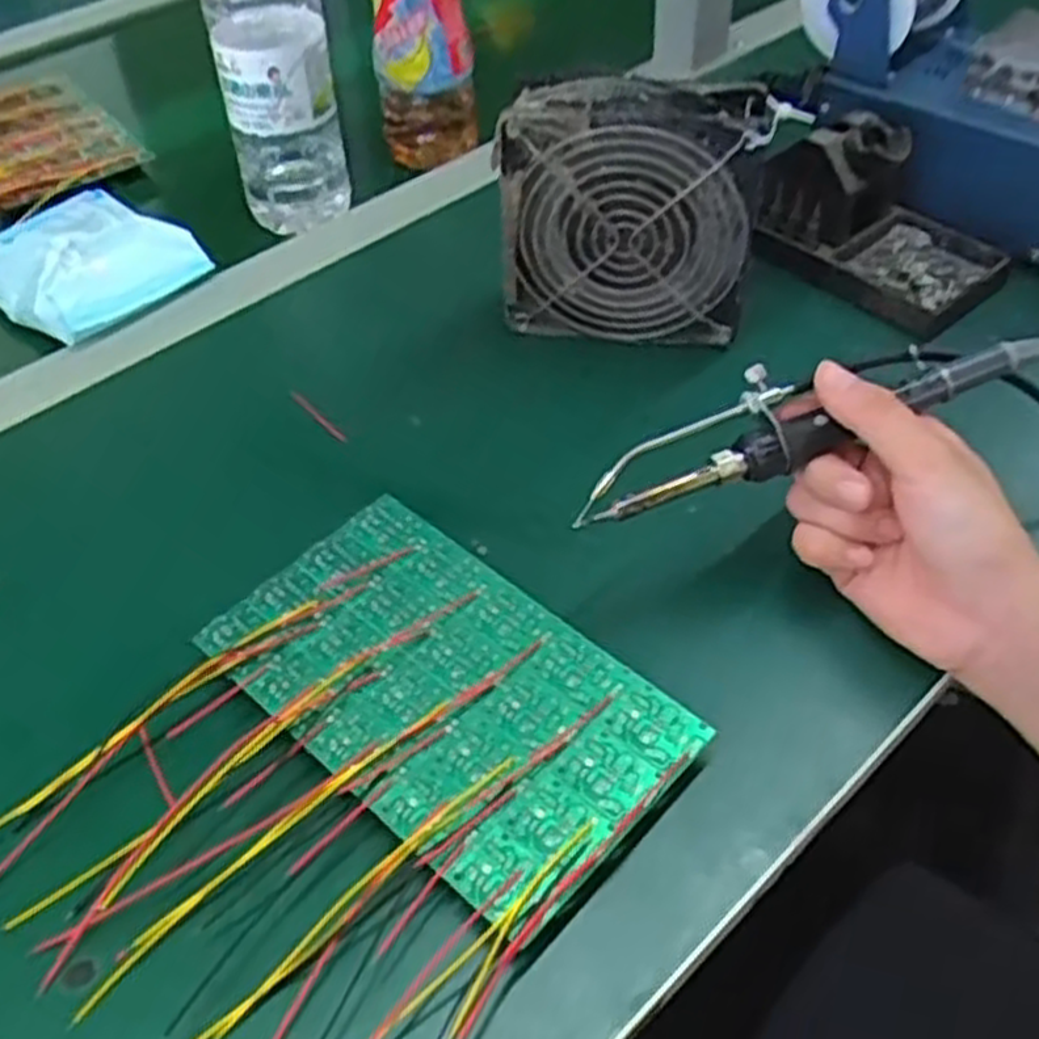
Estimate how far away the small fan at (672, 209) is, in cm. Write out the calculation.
Endpoints: (496, 122), (814, 120)
Real size: about 15.6 cm
Apparent size = sqrt((814 - 496)^2 + (122 - 120)^2) = 318 px
Focal length: about 1010 px
Distance from the camera = focal length * real size / apparent size = 1010 * 15.6 / 318 = 49.5 cm
